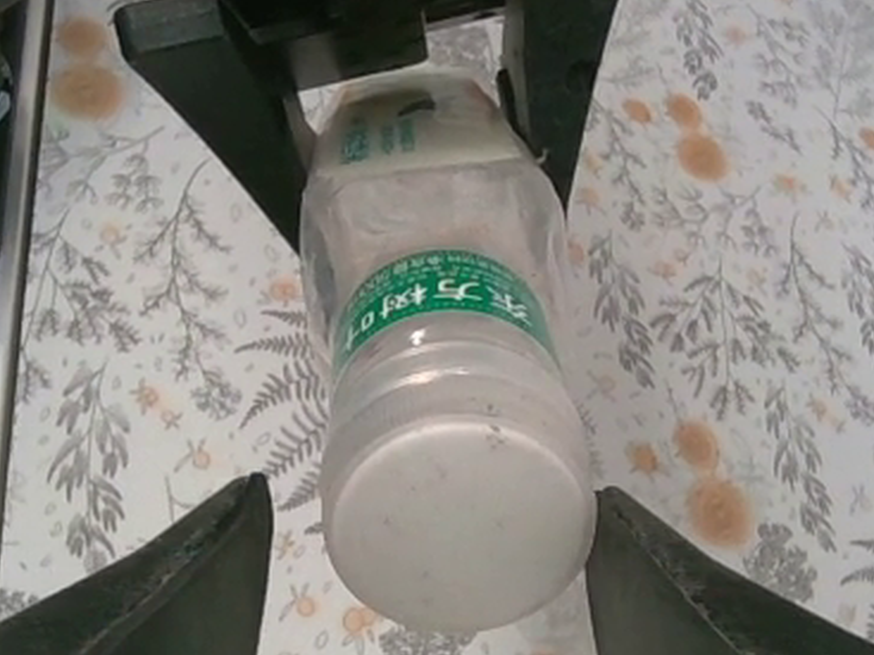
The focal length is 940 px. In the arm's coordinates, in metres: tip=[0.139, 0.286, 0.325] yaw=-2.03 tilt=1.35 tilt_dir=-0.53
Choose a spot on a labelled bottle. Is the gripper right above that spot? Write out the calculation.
Labelled bottle: pixel (456, 472)
Going straight down, the gripper lands at: (424, 504)
Offset right in the picture ≈ -0.002 m
Offset up in the picture ≈ -0.003 m
Picture right, in the arm's axes = (cos(yaw), sin(yaw)) = (cos(-2.03), sin(-2.03)) = (-0.443, -0.896)
Picture up, in the arm's axes = (-sin(yaw), cos(yaw)) = (0.896, -0.443)
Move = offset right × picture right + offset up × picture up = -0.002 × (-0.443, -0.896) + (-0.003) × (0.896, -0.443) = (-0.002, 0.003) m
New position = tip + move = (0.139, 0.286) + (-0.002, 0.003) = (0.137, 0.289) m
Distance to move = √((-0.002)² + 0.003²) = 0.004 m
Lined up (within 0.02 m)? 0.004 < 0.02, so yes
